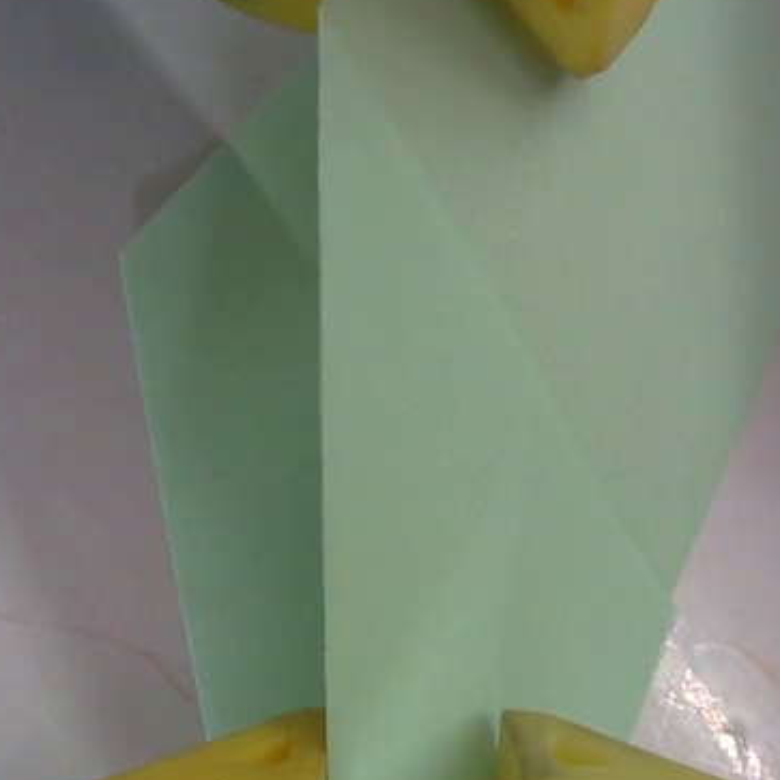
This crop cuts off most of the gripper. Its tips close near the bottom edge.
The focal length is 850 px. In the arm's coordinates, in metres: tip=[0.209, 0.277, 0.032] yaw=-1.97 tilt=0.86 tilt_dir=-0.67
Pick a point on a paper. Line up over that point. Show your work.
Paper: at (484, 364)
Spot straight below the gripper: (427, 751)
Gap right in the picture: about 0.004 m
Gap up in the picture: about 0.043 m
Picture right, in the arm's axes = (cos(yaw), sin(yaw)) = (cos(-1.97), sin(-1.97)) = (-0.389, -0.921)
Picture up, in the arm's axes = (-sin(yaw), cos(yaw)) = (0.921, -0.389)
Move = gap right * picture right + gap up * picture up = 0.004 * (-0.389, -0.921) + 0.043 * (0.921, -0.389) = (0.038, -0.020) m
New position = tip + move = (0.209, 0.277) + (0.038, -0.020) = (0.247, 0.257) m
Length of the move = sqrt(0.038^2 + (-0.020)^2) = 0.043 m
Lined up before the move (within 0.02 m)? 0.043 >= 0.02, so no
